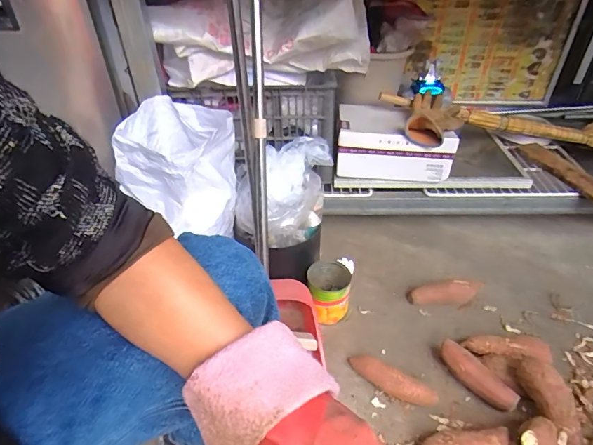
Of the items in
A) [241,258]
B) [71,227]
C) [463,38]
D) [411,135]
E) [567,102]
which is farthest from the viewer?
[567,102]

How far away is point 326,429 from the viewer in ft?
0.848

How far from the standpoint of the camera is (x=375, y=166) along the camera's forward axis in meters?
1.062

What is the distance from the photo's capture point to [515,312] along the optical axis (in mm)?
973

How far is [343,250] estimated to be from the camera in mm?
1168

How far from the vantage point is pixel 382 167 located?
3.481 ft

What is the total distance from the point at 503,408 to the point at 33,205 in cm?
83.5

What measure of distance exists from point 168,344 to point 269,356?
8.3cm

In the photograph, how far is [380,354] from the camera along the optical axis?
2.917 feet

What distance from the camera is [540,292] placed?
1.018m

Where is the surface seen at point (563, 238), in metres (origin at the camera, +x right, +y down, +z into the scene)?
(0.805, 0.050, 1.196)

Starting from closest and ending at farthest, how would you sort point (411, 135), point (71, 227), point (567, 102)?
point (71, 227) < point (411, 135) < point (567, 102)

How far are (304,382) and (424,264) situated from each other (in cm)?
91.1

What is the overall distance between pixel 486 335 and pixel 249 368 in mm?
753

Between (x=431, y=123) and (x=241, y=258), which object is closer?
(x=241, y=258)

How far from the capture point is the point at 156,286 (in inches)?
12.58

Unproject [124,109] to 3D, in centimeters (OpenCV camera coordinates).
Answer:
(-44.1, -29.1, 105.1)

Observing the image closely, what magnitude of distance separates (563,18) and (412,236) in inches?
33.11

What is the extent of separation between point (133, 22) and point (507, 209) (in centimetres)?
102.7

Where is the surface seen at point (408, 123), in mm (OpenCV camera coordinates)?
(280, -247, 1007)

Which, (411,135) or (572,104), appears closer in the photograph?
(411,135)

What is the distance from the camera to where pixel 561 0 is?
1207mm

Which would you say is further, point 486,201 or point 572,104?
point 572,104
